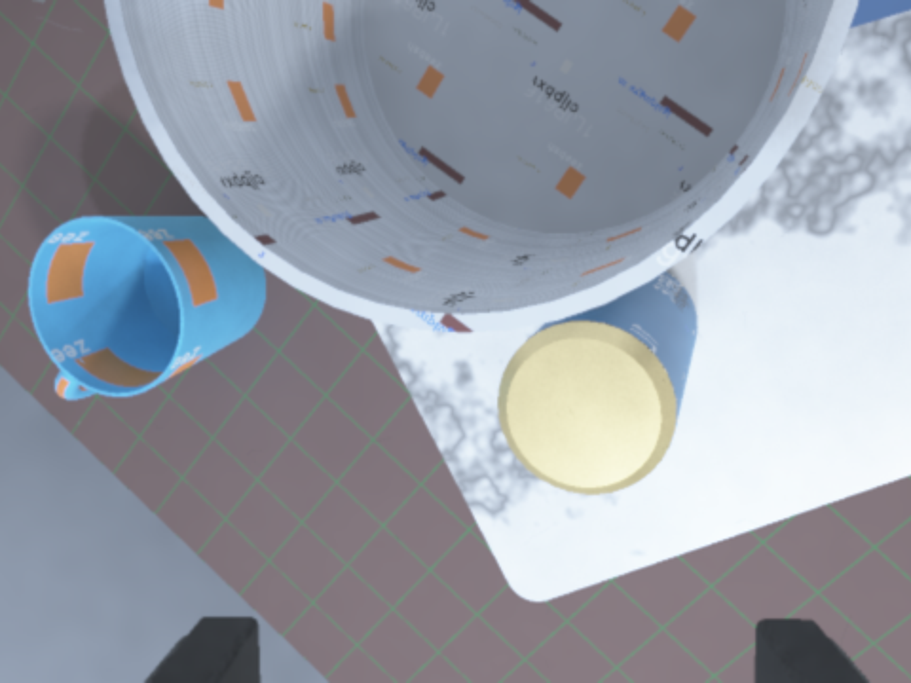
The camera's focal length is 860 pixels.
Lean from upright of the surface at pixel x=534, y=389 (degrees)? 90 deg
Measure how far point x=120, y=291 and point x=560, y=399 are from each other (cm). 26.2 centimeters
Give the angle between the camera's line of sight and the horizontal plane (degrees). 68 deg
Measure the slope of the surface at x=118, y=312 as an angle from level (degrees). 85 deg
